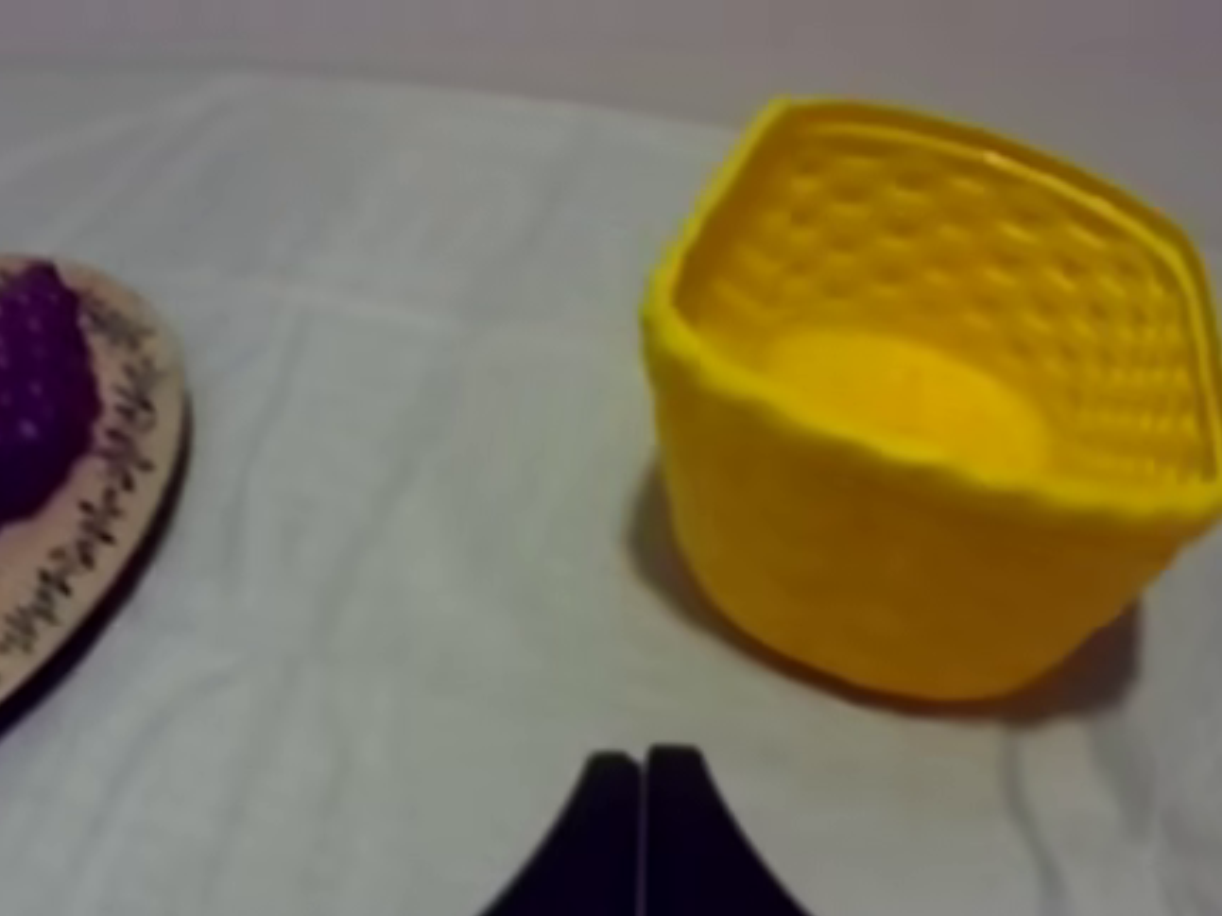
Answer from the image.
The basket at pixel (x=1056, y=389) is approximately 0.160 m in width.
The basket at pixel (x=1056, y=389) is at a depth of 0.441 m.
